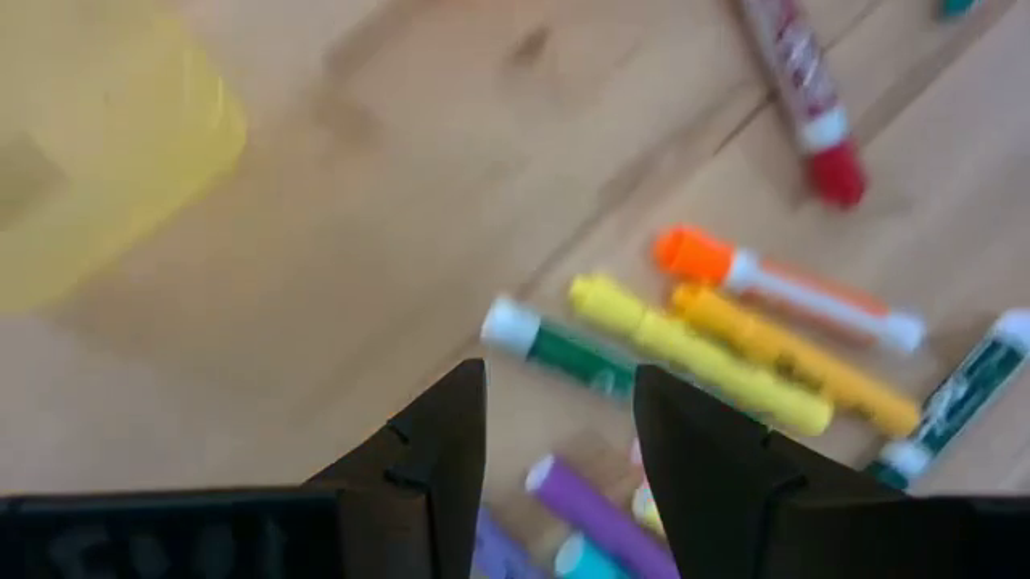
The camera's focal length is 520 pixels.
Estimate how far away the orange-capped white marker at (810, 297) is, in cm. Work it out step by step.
True span ≈ 12.3 cm
Edge pixels: (657, 242), (921, 338)
Span in pixels = √((921 - 657)² + (338 - 242)²) = 281 px
Distance = focal length · true span / span in pixels = 520 · 12.3 / 281 = 22.8 cm
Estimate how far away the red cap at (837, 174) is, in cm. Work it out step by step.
True span ≈ 2.6 cm
Edge pixels: (827, 150), (851, 206)
Span in pixels = √((851 - 827)² + (206 - 150)²) = 61 px
Distance = focal length · true span / span in pixels = 520 · 2.6 / 61 = 22.2 cm
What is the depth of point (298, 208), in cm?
19.9
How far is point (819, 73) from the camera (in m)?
0.212
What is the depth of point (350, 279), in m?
0.203
